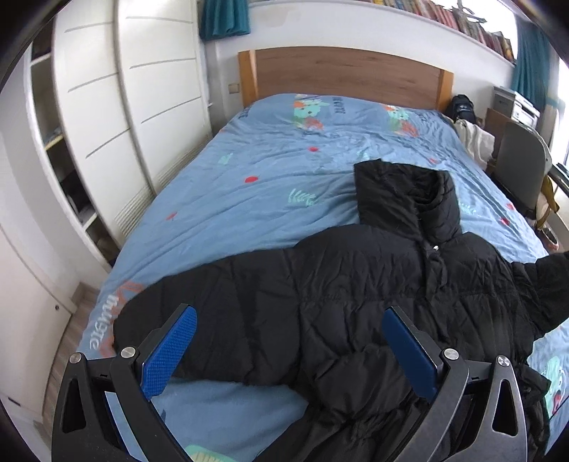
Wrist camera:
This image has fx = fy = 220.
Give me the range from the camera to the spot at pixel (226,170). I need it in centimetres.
70.6 cm
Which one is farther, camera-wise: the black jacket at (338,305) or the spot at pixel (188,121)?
the spot at pixel (188,121)
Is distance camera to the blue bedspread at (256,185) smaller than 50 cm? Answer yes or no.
no
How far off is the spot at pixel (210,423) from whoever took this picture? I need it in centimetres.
21.4 cm
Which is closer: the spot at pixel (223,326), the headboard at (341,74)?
the spot at pixel (223,326)
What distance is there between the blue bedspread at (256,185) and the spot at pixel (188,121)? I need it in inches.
36.9 in
